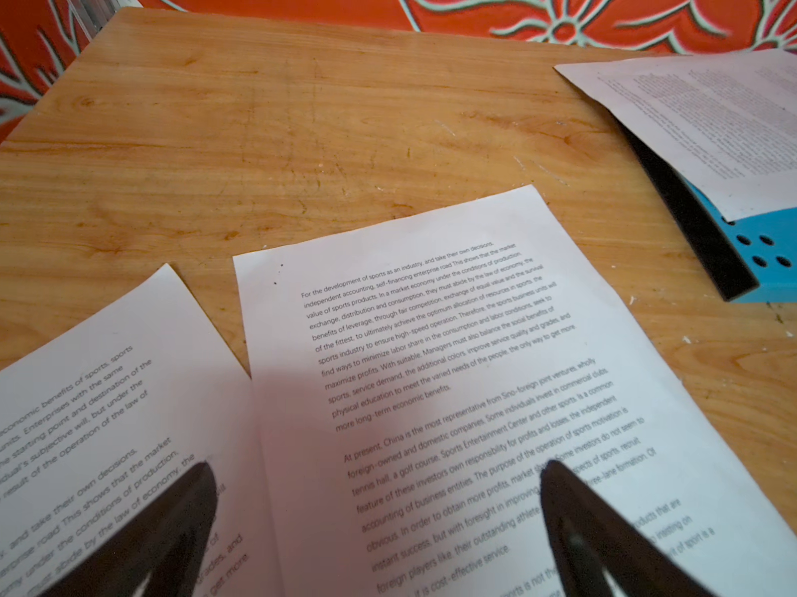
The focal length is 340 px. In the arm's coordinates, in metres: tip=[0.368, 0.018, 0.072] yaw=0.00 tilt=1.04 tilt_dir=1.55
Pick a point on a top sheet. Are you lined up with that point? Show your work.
Top sheet: pixel (741, 119)
Going straight down, the gripper lands at: (367, 494)
Error right in the image ≈ 0.317 m
Error up in the image ≈ 0.255 m
Image right, in the arm's axes = (cos(yaw), sin(yaw)) = (cos(0.00), sin(0.00)) = (1.000, 0.000)
Image up, in the arm's axes = (-sin(yaw), cos(yaw)) = (0.000, 1.000)
Move = error right × image right + error up × image up = 0.317 × (1.000, 0.000) + 0.255 × (0.000, 1.000) = (0.317, 0.255) m
Goal = tip + move = (0.368, 0.018) + (0.317, 0.255) = (0.685, 0.273) m
Length of the move = √(0.317² + 0.255²) = 0.407 m
Lined up (within 0.02 m)? 0.407 ≥ 0.02, so no
